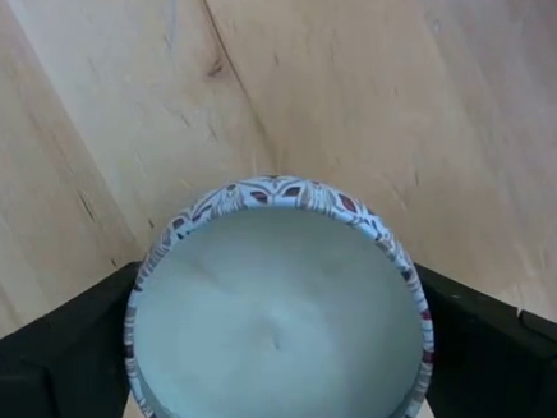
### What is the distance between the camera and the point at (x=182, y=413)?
0.084 metres

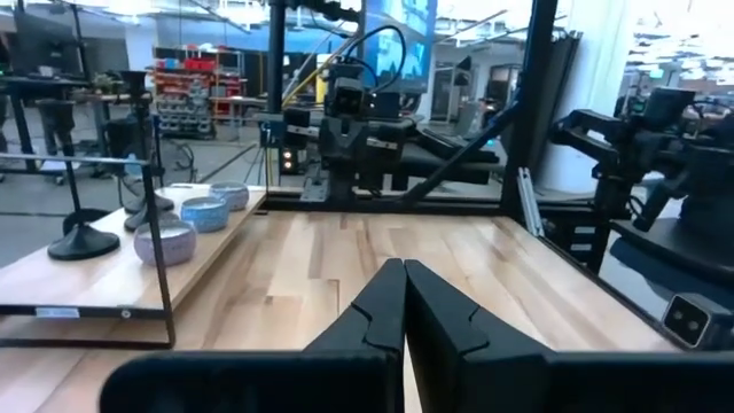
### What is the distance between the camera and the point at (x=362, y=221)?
0.553 metres

